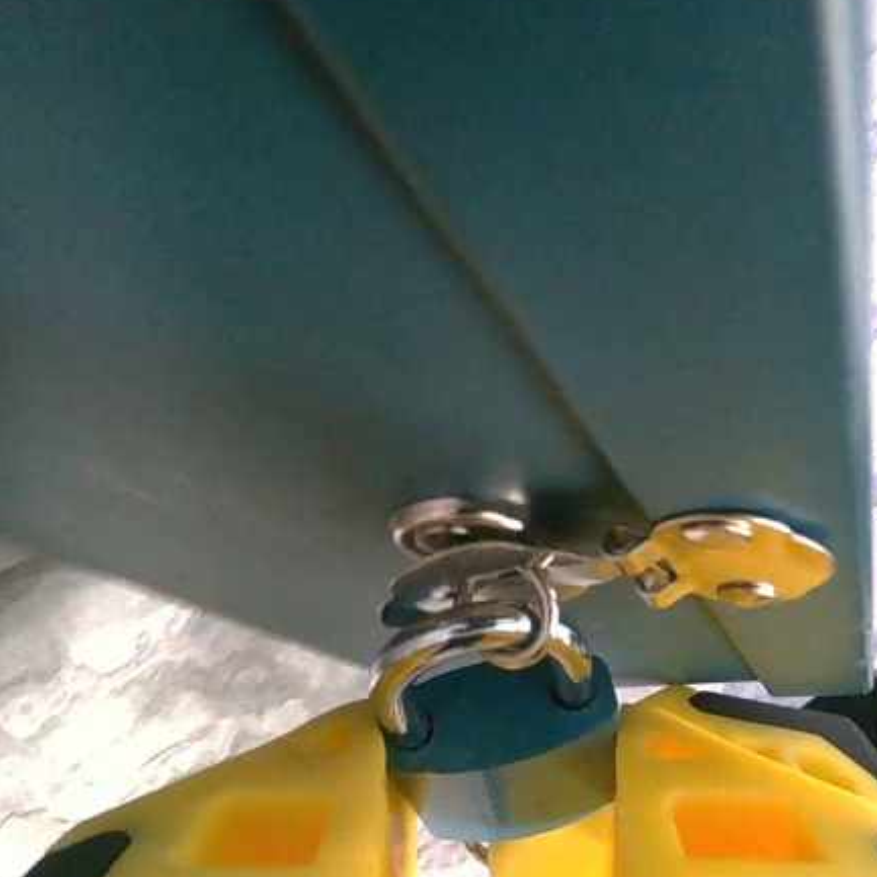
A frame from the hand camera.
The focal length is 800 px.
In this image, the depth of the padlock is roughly 8 cm.
